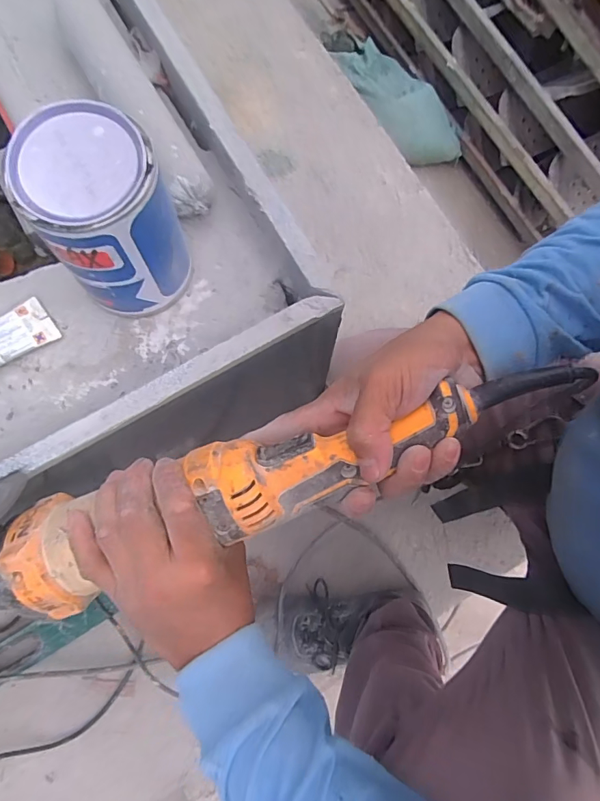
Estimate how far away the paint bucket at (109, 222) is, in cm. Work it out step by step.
Endpoints: (37, 110), (178, 298)
Physical size ~ 18.6 cm
Size in pixels = sqrt((178 - 37)**2 + (298 - 110)**2) = 235 px
Focal length ~ 440 px
Distance from the camera = focal length * physical size / size in pixels = 440 * 18.6 / 235 = 34.8 cm
